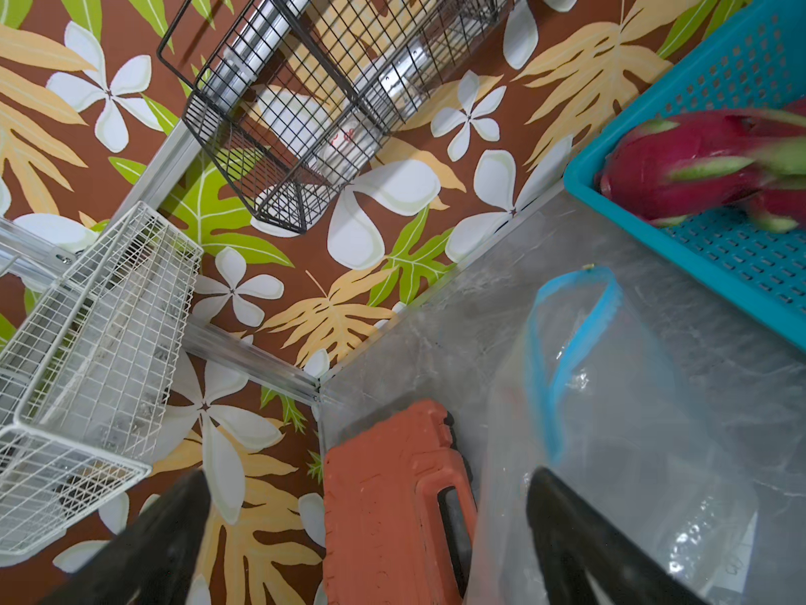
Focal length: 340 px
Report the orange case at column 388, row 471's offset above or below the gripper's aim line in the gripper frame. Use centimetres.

The up/down move of the end effector in its own frame that lines it up with the orange case at column 388, row 471 is 25.7 centimetres down.

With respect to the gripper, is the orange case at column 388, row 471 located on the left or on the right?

Relative to the end effector, the orange case at column 388, row 471 falls on the right.

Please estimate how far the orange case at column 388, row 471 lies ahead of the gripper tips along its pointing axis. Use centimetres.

Depth-wise, along the approach, the orange case at column 388, row 471 lies in front of the fingers by 20.5 centimetres.

